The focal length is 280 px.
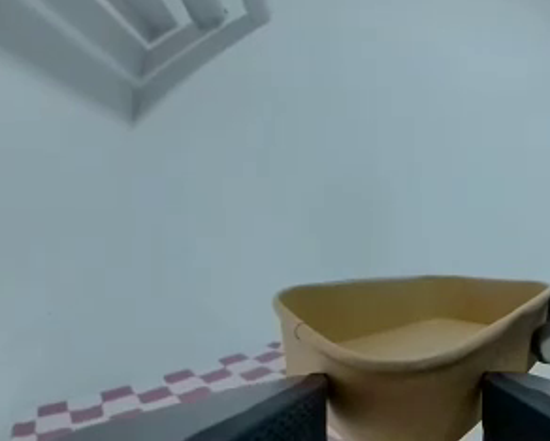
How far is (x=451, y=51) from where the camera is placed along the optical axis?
3.184ft

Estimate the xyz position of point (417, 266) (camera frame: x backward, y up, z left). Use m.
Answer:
(-0.968, -0.177, -0.519)

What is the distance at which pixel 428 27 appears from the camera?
99.7 cm

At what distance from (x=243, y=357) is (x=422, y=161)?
0.958 meters

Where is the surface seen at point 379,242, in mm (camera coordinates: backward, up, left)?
(-1004, -80, -375)

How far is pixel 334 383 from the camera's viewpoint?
8.9cm

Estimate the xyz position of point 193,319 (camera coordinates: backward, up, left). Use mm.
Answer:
(-1152, -371, 333)

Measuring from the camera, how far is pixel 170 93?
1212 millimetres

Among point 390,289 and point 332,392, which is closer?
point 332,392

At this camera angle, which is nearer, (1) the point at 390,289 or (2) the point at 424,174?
(1) the point at 390,289

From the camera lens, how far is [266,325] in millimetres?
1087

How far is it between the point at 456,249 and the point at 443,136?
1.536ft

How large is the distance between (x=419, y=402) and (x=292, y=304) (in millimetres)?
78

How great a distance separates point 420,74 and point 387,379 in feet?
4.098

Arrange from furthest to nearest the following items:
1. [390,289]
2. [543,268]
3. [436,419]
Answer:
[543,268], [390,289], [436,419]

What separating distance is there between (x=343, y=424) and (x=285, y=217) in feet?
3.268

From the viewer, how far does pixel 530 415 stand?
42 mm

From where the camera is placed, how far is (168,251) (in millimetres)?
1179

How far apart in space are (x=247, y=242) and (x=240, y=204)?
141mm

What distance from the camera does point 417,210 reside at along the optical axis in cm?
97.7

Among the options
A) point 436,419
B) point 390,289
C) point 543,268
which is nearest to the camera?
point 436,419

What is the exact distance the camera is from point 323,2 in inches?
43.29

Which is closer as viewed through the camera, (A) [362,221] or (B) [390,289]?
(B) [390,289]
